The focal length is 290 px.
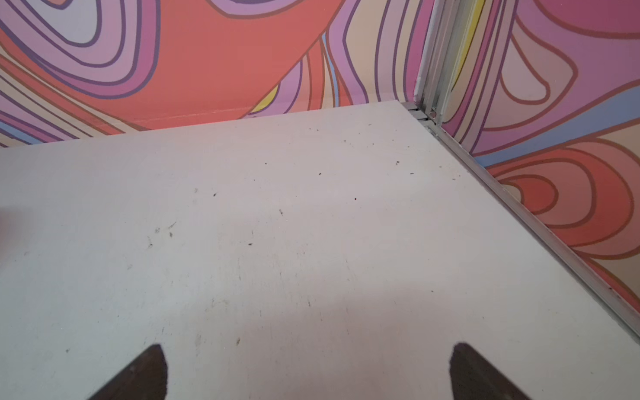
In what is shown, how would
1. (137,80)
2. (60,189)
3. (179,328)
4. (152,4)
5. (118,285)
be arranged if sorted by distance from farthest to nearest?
(137,80), (152,4), (60,189), (118,285), (179,328)

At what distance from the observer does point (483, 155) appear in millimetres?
379

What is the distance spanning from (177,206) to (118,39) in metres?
0.222

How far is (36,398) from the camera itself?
16.3 cm

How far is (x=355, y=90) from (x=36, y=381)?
0.439 metres

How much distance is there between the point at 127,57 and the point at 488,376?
1.462 ft

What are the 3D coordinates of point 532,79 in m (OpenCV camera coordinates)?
(0.216, -0.115, 0.299)

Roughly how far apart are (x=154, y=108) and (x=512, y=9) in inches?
17.66

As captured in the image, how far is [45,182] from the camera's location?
29.6 cm

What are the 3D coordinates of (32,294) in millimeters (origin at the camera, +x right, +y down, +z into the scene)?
(-210, 64, 208)

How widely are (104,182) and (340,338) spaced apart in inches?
11.13

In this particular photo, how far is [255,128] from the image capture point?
384mm

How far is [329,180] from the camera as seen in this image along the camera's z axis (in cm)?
30.9

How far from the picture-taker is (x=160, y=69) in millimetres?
368

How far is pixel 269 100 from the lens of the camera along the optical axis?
42.7 centimetres

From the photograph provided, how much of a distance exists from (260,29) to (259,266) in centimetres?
29.2

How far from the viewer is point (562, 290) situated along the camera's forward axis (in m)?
0.222

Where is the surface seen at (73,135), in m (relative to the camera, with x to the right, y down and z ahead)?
(-0.336, -0.082, 0.386)

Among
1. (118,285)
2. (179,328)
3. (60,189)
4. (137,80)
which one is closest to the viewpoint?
(179,328)

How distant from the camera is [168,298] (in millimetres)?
208

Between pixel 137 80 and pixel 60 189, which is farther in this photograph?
pixel 137 80

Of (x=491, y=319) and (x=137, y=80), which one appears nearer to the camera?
(x=491, y=319)

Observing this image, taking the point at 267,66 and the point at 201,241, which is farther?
the point at 267,66
